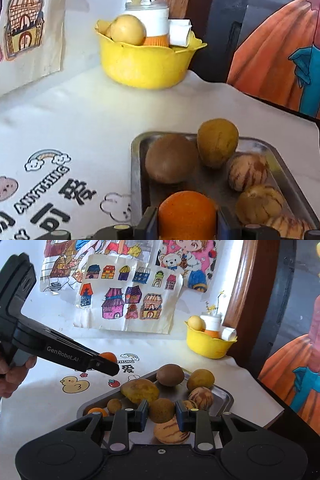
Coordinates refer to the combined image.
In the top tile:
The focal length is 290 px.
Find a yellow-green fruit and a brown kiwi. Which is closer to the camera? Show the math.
Yellow-green fruit: at (217, 142), depth ≈ 35.0 cm
Brown kiwi: at (170, 158), depth ≈ 31.2 cm
Compare the depths: 31.2 < 35.0
Closer to the camera: brown kiwi
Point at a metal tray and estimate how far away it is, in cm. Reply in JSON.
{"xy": [138, 171], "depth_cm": 32.0}
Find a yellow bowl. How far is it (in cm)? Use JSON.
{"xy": [145, 66], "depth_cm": 47.1}
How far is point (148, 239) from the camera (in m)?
0.110
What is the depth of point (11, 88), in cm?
36.8
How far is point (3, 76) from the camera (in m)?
0.343
